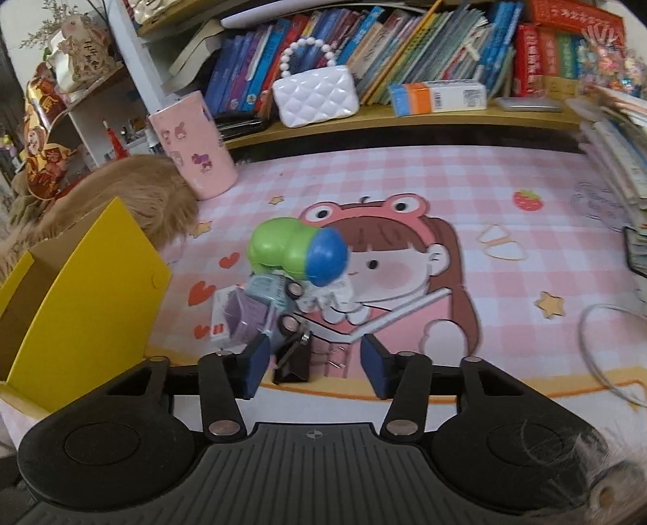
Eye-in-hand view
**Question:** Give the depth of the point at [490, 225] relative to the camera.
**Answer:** It's roughly 9.9 inches from the lens.

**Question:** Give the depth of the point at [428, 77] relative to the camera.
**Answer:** It's roughly 14.9 inches from the lens.

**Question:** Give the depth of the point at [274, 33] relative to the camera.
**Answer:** It's roughly 15.4 inches from the lens.

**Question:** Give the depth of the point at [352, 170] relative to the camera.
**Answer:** It's roughly 15.1 inches from the lens.

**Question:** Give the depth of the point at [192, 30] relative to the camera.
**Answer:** It's roughly 17.2 inches from the lens.

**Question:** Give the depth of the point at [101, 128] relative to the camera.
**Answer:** It's roughly 26.7 inches from the lens.

